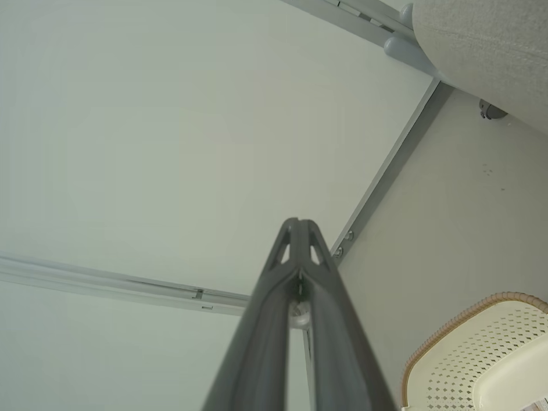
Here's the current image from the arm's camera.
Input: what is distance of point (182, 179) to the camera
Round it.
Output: 83 centimeters.
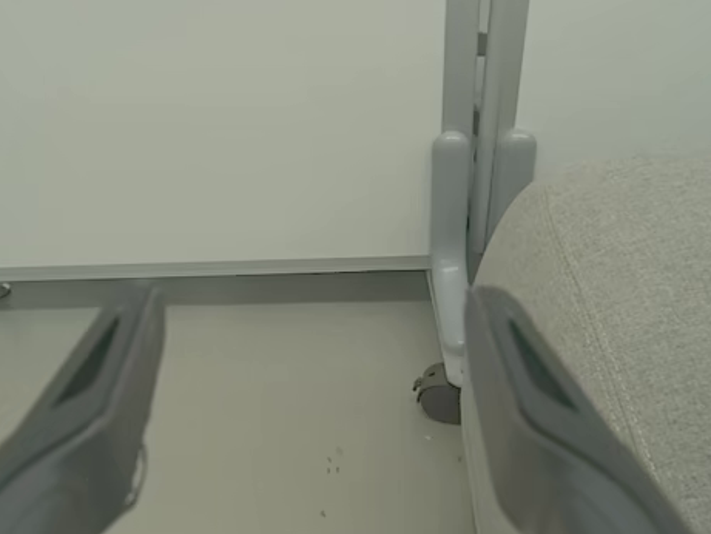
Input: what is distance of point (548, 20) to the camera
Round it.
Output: 75 centimeters.
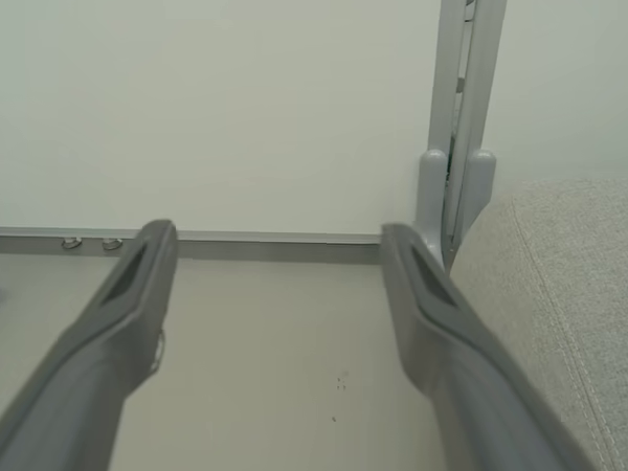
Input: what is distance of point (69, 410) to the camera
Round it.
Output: 7 centimeters.
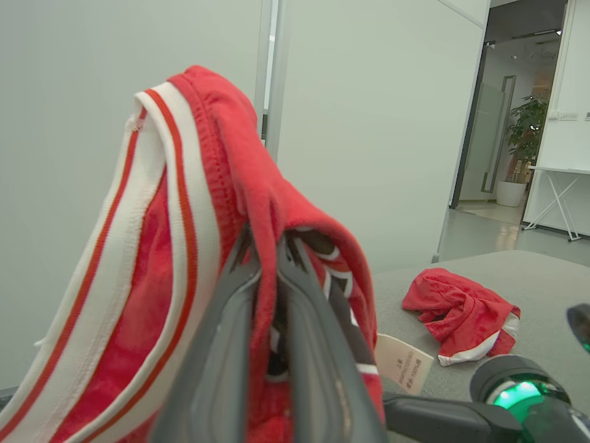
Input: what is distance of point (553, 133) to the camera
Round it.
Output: 345 centimeters.
